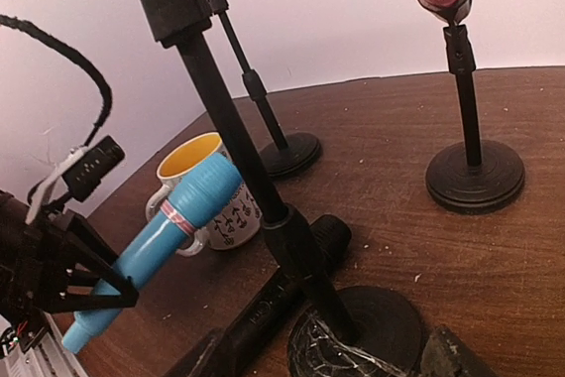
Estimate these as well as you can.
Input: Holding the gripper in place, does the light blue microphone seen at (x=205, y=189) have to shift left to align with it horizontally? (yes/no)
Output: No
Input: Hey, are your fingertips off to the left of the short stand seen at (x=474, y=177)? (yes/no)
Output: Yes
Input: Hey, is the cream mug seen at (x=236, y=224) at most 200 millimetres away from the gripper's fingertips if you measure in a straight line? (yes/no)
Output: No
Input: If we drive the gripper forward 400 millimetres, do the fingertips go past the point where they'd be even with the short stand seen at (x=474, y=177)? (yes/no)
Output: Yes
